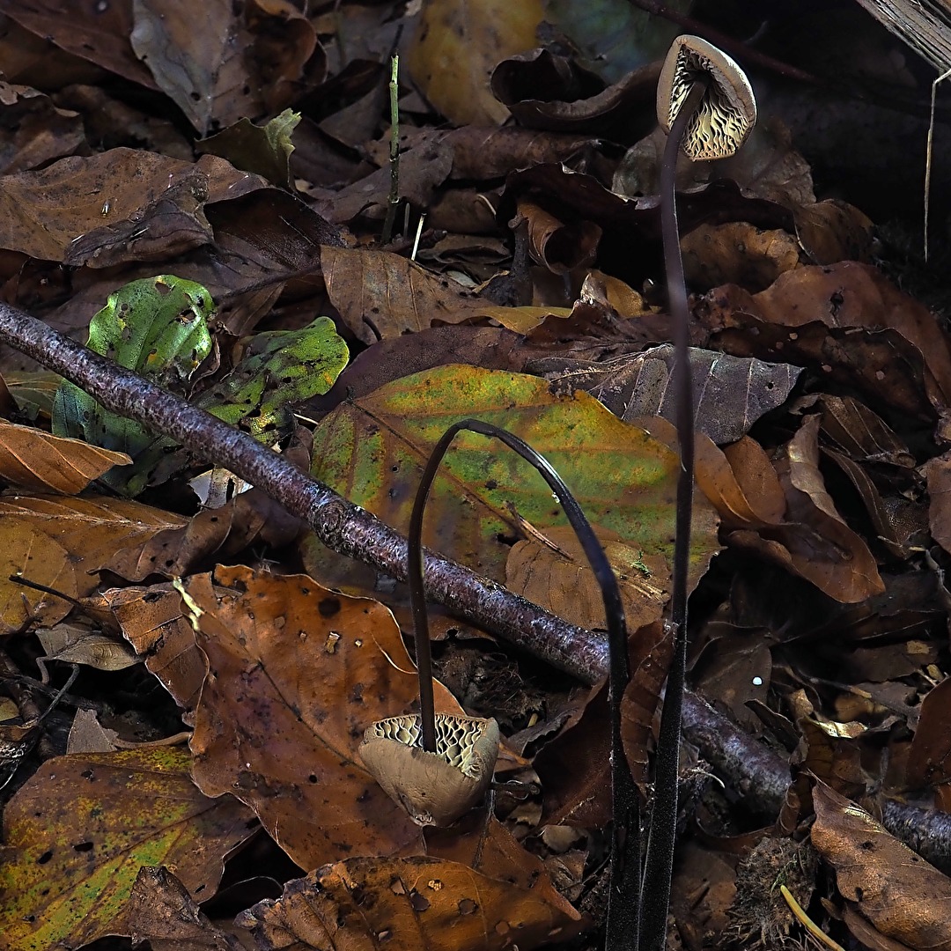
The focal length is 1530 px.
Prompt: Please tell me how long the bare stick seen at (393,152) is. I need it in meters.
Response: 0.042 m

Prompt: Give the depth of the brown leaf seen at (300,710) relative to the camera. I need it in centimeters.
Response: 23.9 cm

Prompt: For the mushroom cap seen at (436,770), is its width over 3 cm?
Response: no

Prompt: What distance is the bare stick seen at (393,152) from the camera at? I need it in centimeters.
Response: 34.1 cm

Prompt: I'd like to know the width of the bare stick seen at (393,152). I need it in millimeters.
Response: 2 mm

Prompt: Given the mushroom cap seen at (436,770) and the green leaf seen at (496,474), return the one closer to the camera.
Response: the mushroom cap

